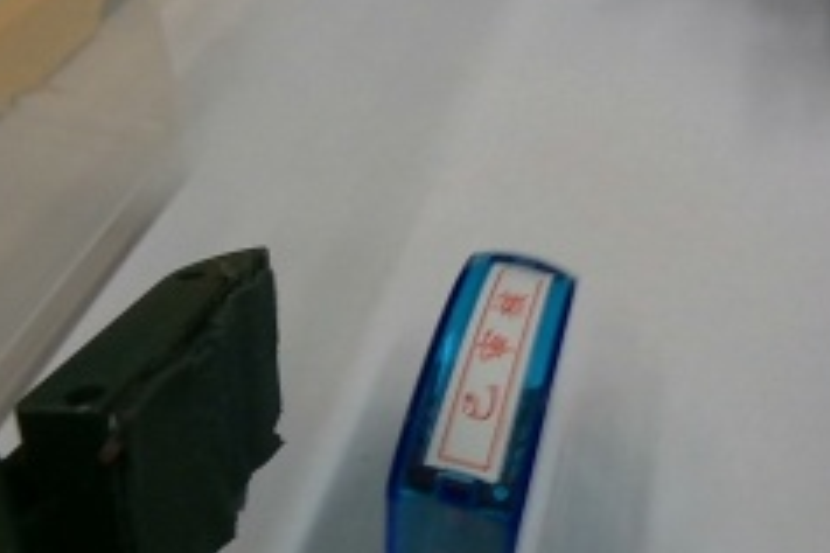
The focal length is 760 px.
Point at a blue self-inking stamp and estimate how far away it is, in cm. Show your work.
Location: (478, 411)
Edge pixels: (403, 430), (533, 458)
Span in pixels = √((533 − 403)² + (458 − 430)²) = 133 px
Actual span ≈ 1.8 cm
Distance = focal length × actual span ÷ span in pixels = 760 × 1.8 ÷ 133 = 10.3 cm
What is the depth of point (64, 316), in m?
0.179
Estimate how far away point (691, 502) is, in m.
0.163
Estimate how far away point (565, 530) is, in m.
0.156
